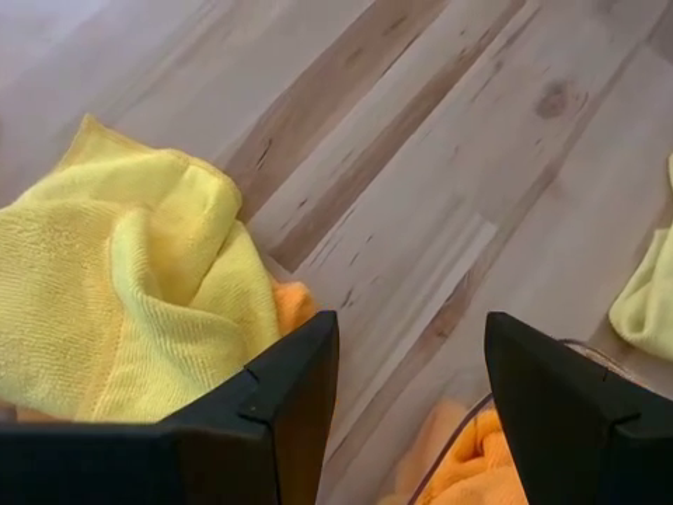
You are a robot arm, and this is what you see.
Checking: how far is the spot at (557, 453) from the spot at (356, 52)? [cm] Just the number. 31.7
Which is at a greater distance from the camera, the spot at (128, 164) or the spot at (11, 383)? spot at (128, 164)
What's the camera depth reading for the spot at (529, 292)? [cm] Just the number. 30.0
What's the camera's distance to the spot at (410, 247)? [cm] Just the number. 30.3
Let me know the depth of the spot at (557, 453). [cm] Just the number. 7.1
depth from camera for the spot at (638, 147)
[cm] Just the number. 32.6
